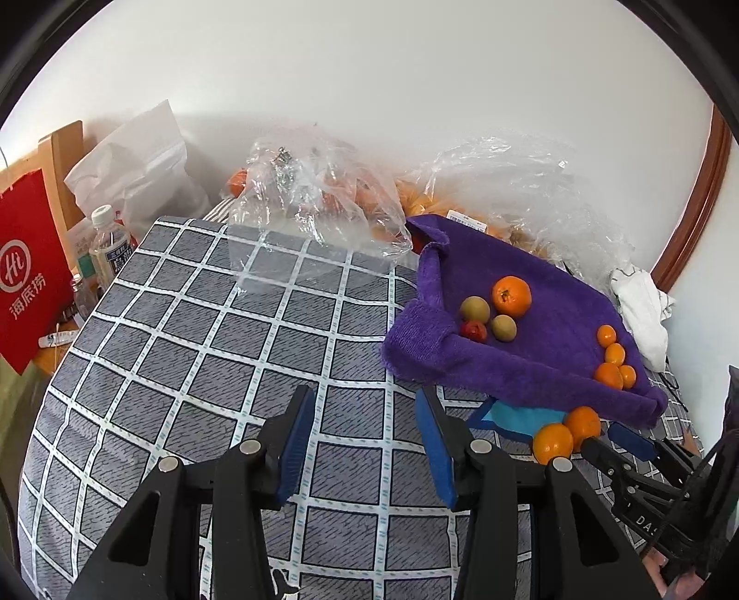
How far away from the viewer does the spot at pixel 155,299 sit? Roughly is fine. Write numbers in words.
Eighteen centimetres

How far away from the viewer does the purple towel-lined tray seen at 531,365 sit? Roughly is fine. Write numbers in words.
Eighteen centimetres

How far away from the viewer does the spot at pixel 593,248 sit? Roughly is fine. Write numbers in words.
Thirty-eight centimetres

